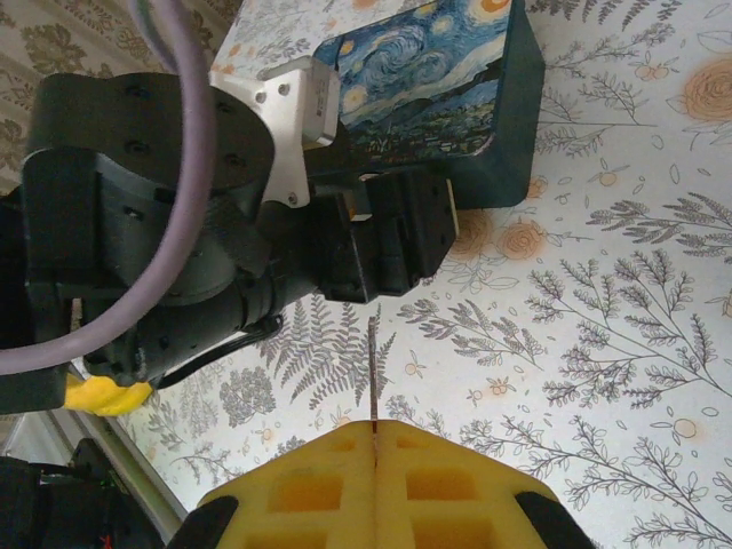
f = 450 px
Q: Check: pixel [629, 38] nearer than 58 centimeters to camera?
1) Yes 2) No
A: 1
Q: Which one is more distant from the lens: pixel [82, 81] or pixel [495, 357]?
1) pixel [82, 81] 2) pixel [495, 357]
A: 2
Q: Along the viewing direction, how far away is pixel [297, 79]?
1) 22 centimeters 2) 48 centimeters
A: 1
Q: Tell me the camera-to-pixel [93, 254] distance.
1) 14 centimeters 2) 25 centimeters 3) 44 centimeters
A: 1
